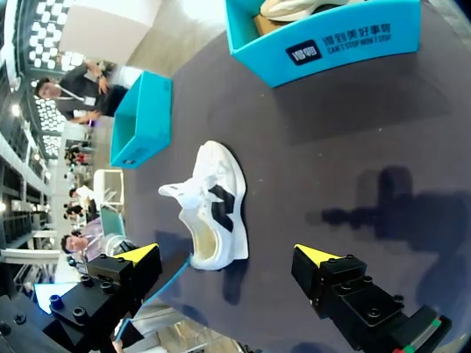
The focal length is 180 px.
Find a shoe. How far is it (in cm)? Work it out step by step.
Pixel: (210, 198)
Opposite edges: (194, 167), (234, 258)
Size in the image = sqrt((234 - 194)^2 + (258 - 167)^2) = 99 px
Real size ≈ 21.9 cm
Distance = focal length * real size / size in the image = 180 * 21.9 / 99 = 39.8 cm
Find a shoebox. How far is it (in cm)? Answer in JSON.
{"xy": [309, 48], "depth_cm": 23.1}
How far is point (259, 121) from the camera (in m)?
0.390
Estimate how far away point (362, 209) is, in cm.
24.4
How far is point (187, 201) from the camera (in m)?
0.324
